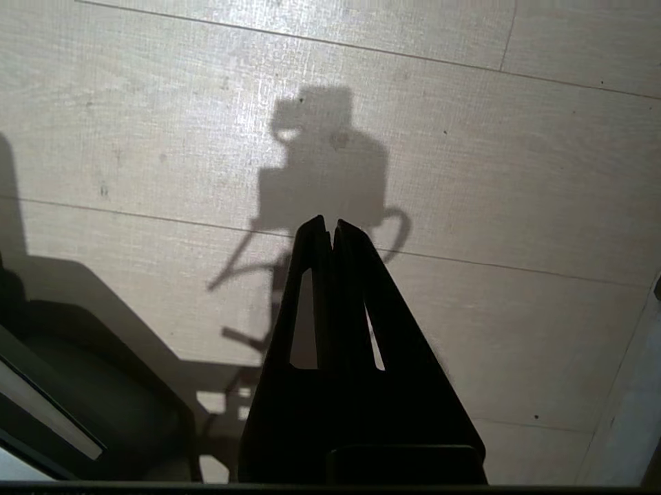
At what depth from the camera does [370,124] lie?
0.45m

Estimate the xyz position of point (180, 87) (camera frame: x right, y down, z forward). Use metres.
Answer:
(-0.147, -0.157, 0.425)

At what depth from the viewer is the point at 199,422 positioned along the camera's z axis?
53.1 centimetres

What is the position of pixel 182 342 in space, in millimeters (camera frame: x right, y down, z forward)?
(-169, 109, 499)

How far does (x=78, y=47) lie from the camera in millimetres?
406

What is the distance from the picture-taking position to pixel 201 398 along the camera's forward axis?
52.2 cm

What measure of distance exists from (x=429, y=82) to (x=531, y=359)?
342 millimetres

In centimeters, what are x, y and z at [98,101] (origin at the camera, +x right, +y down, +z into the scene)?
(-22.8, -14.4, 42.1)

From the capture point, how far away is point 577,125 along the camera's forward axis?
471 mm

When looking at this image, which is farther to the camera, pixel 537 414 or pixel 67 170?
pixel 537 414

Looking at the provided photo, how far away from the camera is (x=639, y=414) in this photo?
1.884ft

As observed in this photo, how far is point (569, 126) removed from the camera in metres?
0.47

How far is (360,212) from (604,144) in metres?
0.26

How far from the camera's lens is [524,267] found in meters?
0.51

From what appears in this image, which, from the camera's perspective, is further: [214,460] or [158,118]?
[214,460]

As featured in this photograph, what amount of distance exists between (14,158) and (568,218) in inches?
22.98

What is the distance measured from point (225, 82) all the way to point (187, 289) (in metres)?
0.22

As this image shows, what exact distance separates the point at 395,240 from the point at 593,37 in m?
0.27

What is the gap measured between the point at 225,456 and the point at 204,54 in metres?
0.47

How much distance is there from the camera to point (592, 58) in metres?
0.45

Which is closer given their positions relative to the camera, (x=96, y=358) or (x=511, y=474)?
(x=96, y=358)
